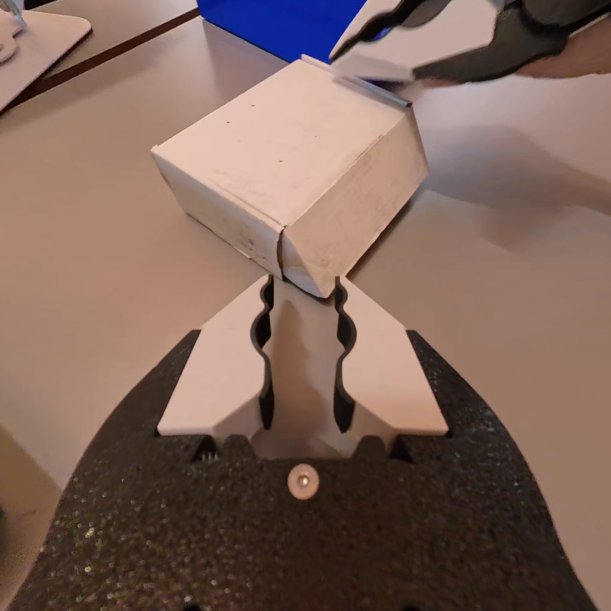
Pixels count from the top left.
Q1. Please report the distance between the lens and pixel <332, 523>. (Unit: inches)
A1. Around 1.8 in.

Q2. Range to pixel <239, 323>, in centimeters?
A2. Roughly 9.8 cm from the viewpoint.

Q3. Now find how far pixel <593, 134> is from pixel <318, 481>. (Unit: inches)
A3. About 16.9 in apart.

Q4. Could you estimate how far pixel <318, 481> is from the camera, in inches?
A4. Estimated at 2.0 in.

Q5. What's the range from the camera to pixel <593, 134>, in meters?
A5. 0.270 m or so.

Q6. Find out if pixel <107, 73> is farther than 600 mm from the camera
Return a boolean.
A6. false

